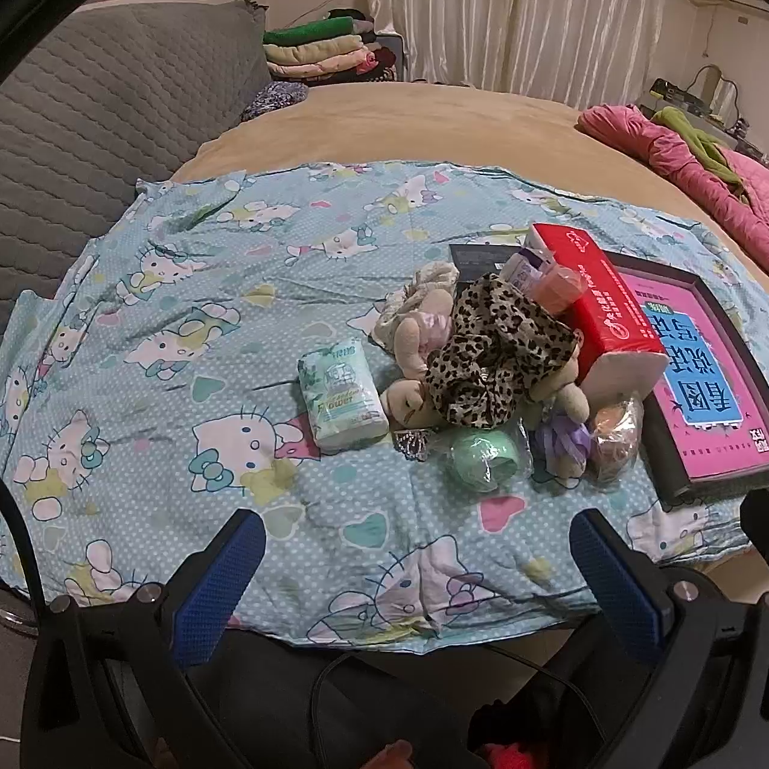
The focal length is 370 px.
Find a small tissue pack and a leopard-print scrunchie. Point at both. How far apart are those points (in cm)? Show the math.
Small tissue pack: pixel (342, 395), depth ≈ 26.4 cm
Leopard-print scrunchie: pixel (496, 359), depth ≈ 24.5 cm
Difference across the image ≈ 11.0 cm
Depth difference = 26.4 − 24.5 = 1.9 cm
Total distance = √(difference across the image² + depth difference²) = √(11.0² + 1.9²) = 11.2 cm
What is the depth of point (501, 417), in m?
0.240
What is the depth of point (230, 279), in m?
0.365
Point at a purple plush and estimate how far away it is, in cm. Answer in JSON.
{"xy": [562, 437], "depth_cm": 23.8}
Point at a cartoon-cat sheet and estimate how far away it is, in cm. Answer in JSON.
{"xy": [140, 323], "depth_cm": 31.9}
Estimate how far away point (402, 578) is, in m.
0.222
